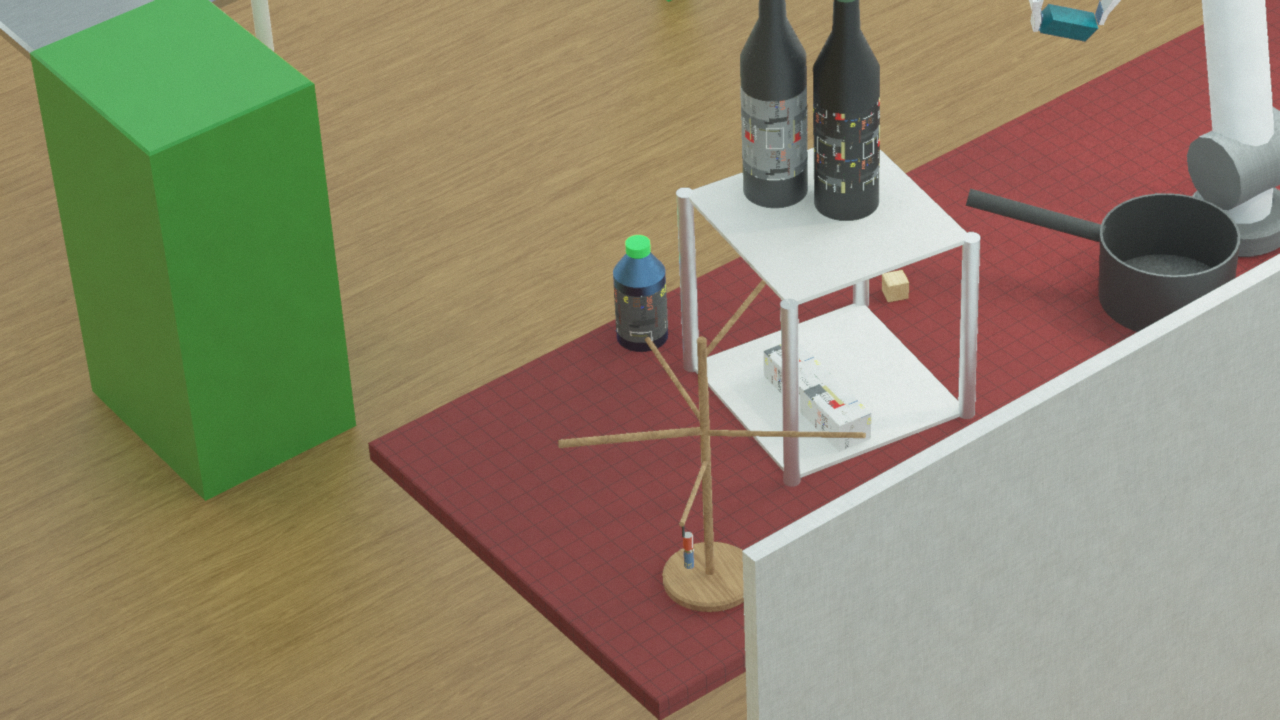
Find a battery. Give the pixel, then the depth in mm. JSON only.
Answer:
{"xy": [688, 550], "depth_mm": 3513}

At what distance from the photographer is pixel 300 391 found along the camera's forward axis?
5.311 metres

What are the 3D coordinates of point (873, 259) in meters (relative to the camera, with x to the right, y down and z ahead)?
(0.265, -0.114, 3.804)

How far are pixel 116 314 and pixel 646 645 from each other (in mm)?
1816

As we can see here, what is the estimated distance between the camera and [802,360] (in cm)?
401.1

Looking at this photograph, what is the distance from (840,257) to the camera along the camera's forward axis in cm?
381.0

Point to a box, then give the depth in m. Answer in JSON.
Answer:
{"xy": [822, 398], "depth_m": 3.954}

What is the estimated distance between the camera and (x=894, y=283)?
4.152 m

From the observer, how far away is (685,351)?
4.059 meters

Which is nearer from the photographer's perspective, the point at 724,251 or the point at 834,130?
the point at 834,130

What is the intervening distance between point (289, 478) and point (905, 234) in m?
1.764

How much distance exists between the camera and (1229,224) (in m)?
4.119

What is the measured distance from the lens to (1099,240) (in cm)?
411.4

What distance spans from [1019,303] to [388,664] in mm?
1306

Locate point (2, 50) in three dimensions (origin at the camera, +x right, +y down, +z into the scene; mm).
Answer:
(-1205, -585, 6337)

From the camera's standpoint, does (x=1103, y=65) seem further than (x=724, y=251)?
Yes

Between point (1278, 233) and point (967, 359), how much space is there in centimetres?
52.0

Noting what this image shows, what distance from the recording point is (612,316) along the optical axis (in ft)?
18.474
